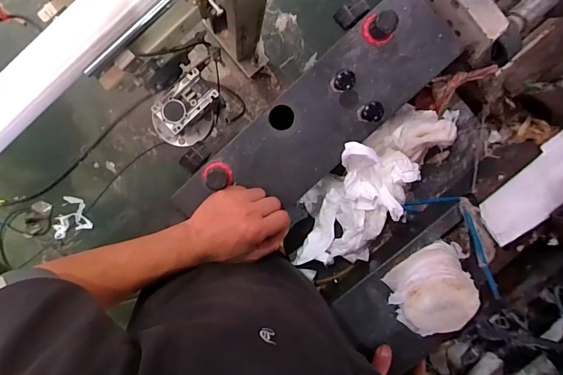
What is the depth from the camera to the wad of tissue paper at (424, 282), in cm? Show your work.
Edge pixels: (388, 297), (468, 256)
True span parallel to the image plane ≈ 11.5 cm
Apparent span = √((468 - 388)² + (297 - 256)²) = 90 px
Focal length ≈ 370 px
Depth = focal length · true span / apparent span = 370 · 11.5 / 90 = 47.3 cm
